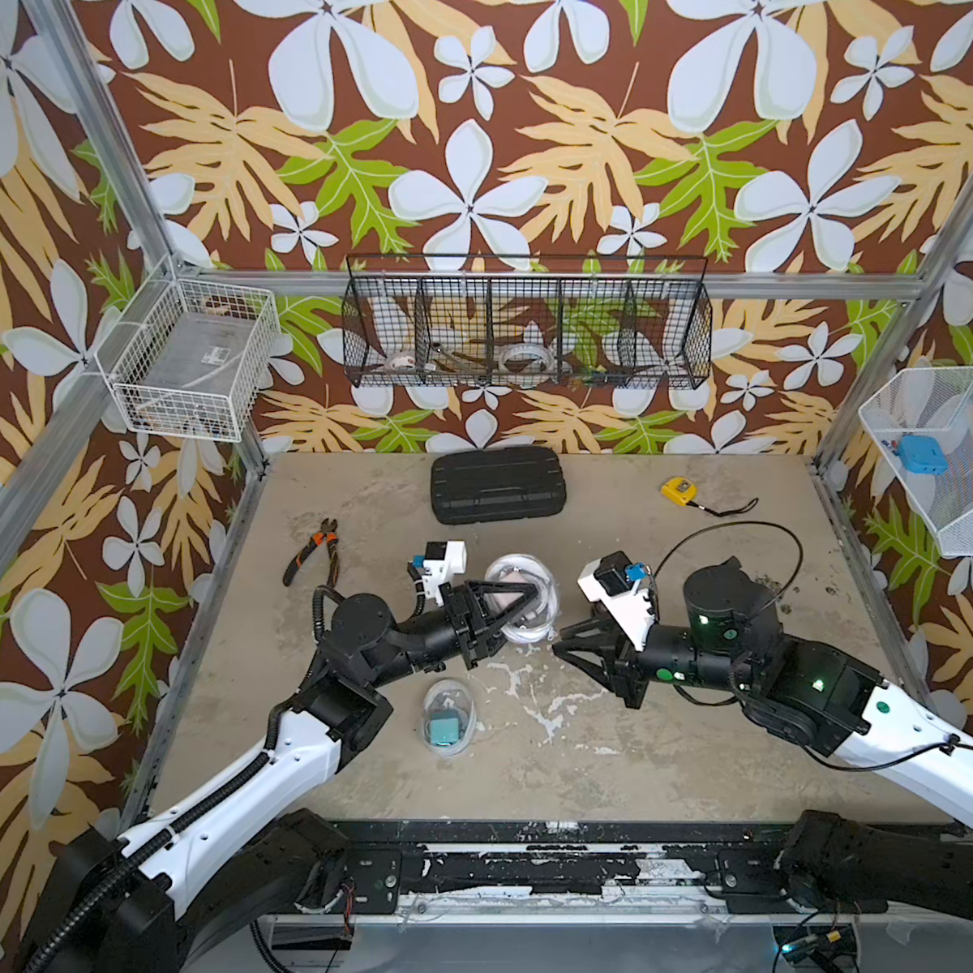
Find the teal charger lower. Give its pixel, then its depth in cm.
(444, 732), 85.2 cm
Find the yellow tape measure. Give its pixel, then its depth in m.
(680, 490), 1.160 m
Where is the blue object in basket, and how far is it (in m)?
(925, 455), 0.872 m
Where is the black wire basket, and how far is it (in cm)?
(442, 320), 100.0 cm
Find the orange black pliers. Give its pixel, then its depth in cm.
(328, 535), 109.6 cm
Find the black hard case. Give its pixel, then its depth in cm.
(469, 485), 111.7 cm
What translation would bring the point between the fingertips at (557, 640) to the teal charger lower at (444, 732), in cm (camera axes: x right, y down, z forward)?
-14.6, 17.3, 20.0
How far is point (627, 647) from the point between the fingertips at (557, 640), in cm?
10.7
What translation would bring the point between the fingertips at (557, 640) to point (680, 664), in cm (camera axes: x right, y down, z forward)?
10.9, 0.3, -9.4
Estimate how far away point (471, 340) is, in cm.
102.0
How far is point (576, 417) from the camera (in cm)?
119.5
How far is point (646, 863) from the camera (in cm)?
77.6
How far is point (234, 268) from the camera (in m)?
0.95
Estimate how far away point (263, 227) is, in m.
0.89
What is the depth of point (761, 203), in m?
0.87
